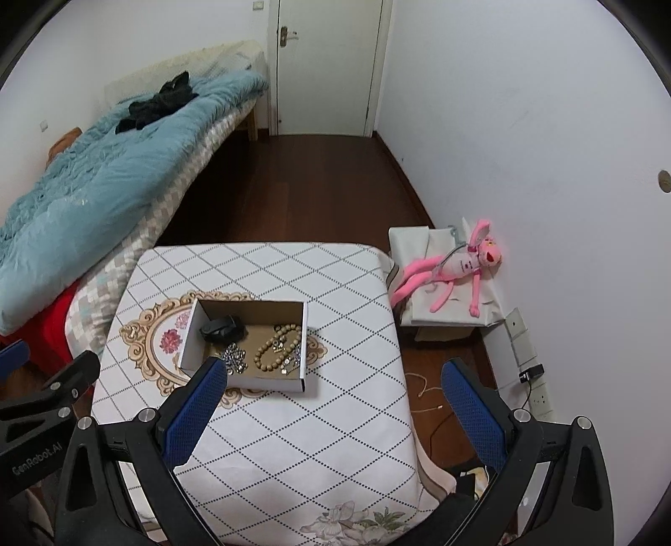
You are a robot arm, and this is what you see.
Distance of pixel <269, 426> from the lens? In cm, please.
32 centimetres
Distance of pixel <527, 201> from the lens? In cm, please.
56 centimetres
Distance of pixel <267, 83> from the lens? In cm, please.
142 centimetres
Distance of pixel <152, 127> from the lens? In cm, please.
87 centimetres
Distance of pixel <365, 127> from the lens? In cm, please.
199 centimetres
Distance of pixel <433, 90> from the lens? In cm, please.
96 centimetres
